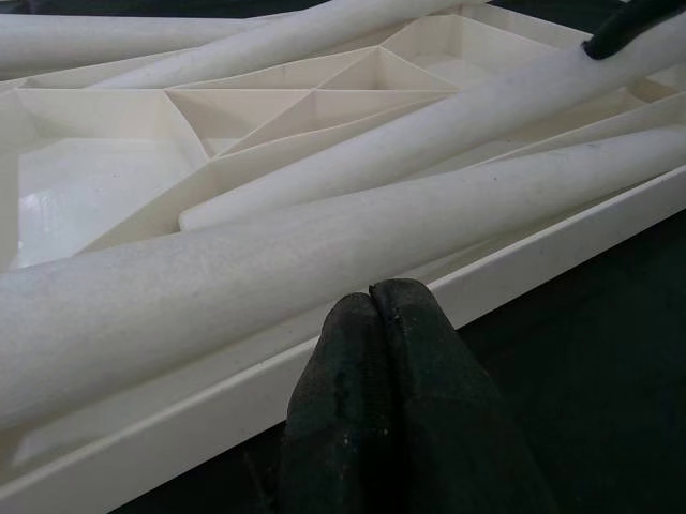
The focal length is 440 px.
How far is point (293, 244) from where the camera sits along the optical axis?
145 mm

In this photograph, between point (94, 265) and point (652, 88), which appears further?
point (652, 88)

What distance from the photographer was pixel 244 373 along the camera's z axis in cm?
12.2

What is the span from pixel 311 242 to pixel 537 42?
0.293 m

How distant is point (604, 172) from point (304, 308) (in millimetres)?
147

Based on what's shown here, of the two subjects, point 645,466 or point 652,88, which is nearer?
point 645,466

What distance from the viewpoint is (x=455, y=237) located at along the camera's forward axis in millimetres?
171

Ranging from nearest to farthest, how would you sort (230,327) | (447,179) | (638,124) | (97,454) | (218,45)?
(97,454), (230,327), (447,179), (638,124), (218,45)

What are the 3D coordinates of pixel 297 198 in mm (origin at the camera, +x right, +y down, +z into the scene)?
(-22, -24, 187)

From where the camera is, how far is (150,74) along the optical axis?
28.3cm

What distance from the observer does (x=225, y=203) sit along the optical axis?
183 mm

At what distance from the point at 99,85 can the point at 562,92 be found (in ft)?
0.917

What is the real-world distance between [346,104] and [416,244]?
0.426ft

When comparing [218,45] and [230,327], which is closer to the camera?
[230,327]

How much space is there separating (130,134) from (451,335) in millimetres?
273

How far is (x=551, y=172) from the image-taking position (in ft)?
0.609

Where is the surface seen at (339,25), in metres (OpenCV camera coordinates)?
(-0.007, -0.178, 0.336)

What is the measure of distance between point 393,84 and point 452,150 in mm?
125

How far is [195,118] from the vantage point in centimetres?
27.3

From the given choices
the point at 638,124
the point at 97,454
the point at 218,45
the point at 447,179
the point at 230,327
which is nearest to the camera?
the point at 97,454

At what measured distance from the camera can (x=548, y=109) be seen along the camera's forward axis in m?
0.223

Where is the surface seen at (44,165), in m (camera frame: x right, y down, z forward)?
(-0.180, -0.053, 0.256)

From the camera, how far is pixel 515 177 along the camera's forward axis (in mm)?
181
